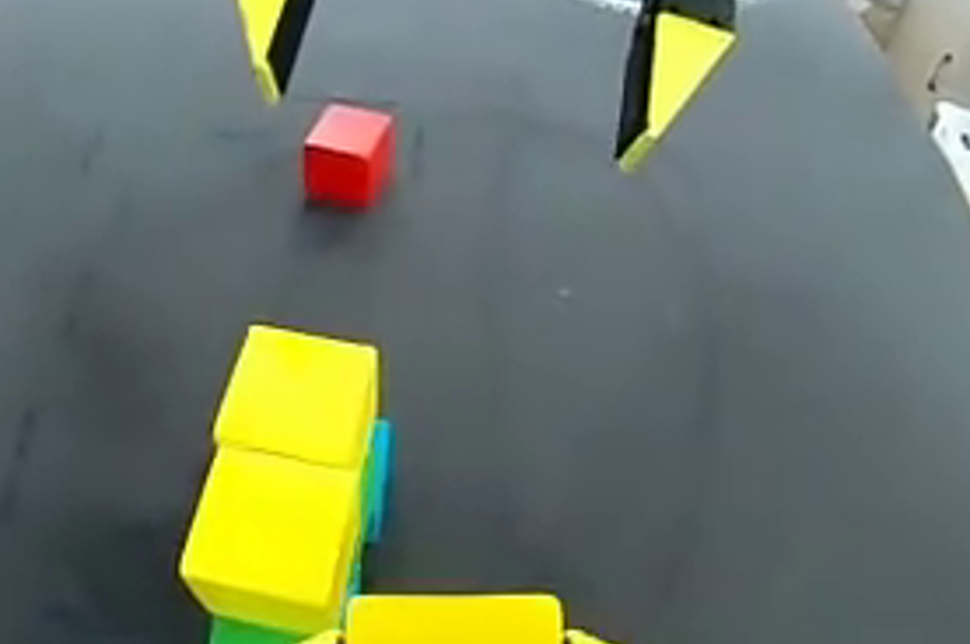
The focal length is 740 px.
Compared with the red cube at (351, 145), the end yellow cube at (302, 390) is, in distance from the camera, closer.
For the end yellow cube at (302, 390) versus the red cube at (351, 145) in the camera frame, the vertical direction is down.
